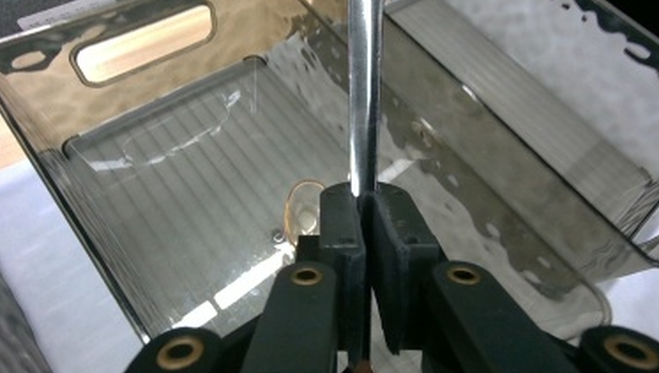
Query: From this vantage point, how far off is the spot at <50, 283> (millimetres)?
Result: 200 mm
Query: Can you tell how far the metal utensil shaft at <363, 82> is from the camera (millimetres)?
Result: 86 mm
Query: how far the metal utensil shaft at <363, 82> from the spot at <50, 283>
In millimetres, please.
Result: 205 mm
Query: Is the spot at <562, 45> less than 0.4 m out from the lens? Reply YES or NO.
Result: YES
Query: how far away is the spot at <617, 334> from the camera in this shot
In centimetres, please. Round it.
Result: 6 cm
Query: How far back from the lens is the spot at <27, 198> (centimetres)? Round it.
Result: 22 cm
